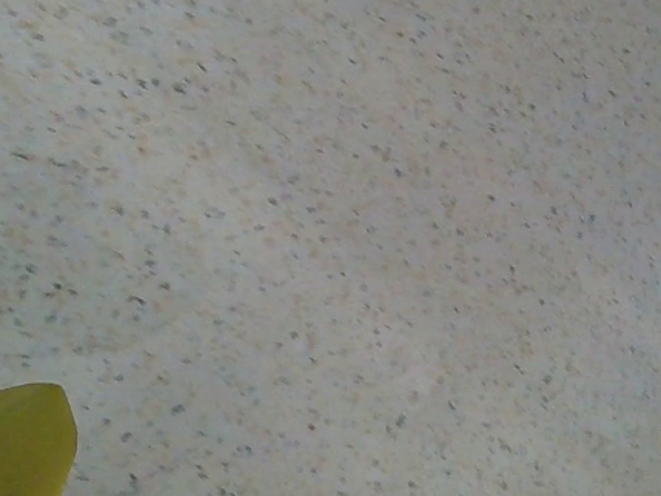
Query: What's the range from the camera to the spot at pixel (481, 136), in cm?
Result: 26.6 cm
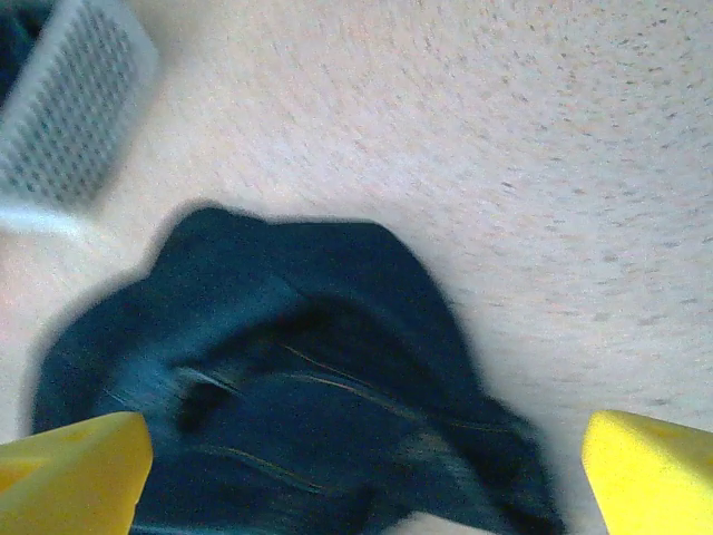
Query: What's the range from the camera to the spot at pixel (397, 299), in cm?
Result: 23.3 cm
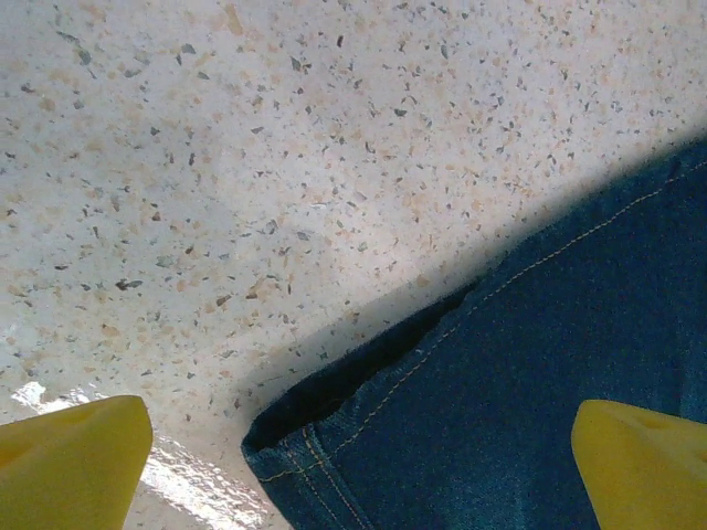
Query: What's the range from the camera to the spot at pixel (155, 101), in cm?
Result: 11.2 cm
